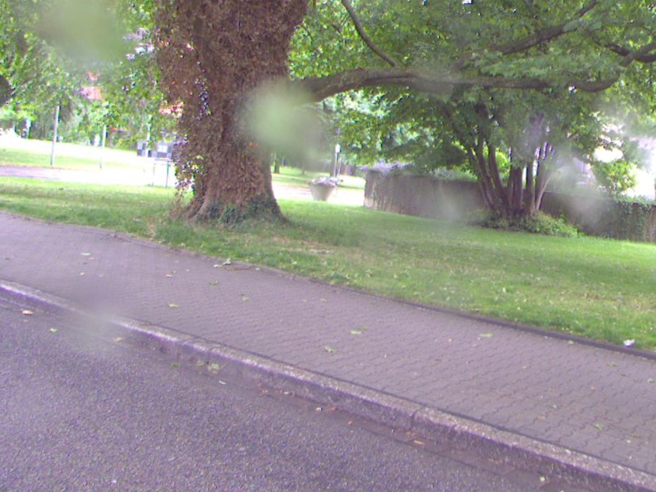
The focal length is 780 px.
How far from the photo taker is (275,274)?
1039cm

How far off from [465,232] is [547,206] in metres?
5.89

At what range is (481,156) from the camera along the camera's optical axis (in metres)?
26.0

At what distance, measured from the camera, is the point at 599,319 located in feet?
26.4

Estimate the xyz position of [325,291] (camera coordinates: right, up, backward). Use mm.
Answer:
(2, -521, -9570)

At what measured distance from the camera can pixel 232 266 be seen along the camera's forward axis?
10909 millimetres

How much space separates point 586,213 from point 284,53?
15.2 m

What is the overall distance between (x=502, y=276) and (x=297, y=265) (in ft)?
10.1

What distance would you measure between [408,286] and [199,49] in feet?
18.7

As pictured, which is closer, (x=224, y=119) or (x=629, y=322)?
(x=629, y=322)

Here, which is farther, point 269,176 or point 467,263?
point 269,176

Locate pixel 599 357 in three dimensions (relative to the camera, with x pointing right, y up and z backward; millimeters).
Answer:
(2552, -1016, -7025)

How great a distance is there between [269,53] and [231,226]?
117 inches

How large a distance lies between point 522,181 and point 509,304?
704 inches

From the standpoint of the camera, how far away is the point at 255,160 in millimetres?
13968

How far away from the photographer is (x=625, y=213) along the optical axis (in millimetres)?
24967

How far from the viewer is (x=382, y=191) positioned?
99.7ft

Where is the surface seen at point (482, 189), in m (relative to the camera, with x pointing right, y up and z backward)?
(5.47, 1.90, -26.84)

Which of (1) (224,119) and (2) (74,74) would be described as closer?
(1) (224,119)

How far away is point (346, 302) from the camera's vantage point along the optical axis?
8.94 meters

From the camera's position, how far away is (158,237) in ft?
40.8

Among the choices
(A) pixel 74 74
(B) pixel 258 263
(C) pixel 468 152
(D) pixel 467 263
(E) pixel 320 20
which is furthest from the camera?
(C) pixel 468 152

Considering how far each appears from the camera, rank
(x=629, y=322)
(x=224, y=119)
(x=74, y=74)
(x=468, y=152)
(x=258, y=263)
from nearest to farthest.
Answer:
(x=629, y=322), (x=258, y=263), (x=224, y=119), (x=74, y=74), (x=468, y=152)
